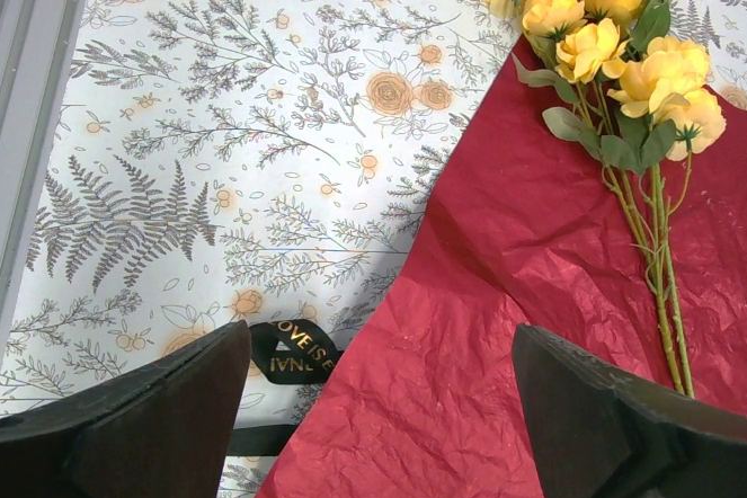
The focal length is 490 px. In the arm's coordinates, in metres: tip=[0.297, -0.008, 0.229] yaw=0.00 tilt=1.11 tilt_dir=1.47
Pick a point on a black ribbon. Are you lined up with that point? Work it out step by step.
Black ribbon: pixel (300, 365)
Where the gripper would land, going straight down: (326, 364)
Offset right in the picture: about -0.018 m
Offset up in the picture: about -0.001 m
Picture right, in the arm's axes = (cos(yaw), sin(yaw)) = (cos(0.00), sin(0.00)) = (1.000, 0.000)
Picture up, in the arm's axes = (-sin(yaw), cos(yaw)) = (0.000, 1.000)
Move = offset right * picture right + offset up * picture up = -0.018 * (1.000, 0.000) + (-0.001) * (0.000, 1.000) = (-0.018, -0.001) m
Goal = tip + move = (0.297, -0.008) + (-0.018, -0.001) = (0.279, -0.009) m
Length of the move = sqrt((-0.018)^2 + (-0.001)^2) = 0.018 m
Lined up (within 0.02 m)? 0.018 < 0.02, so yes
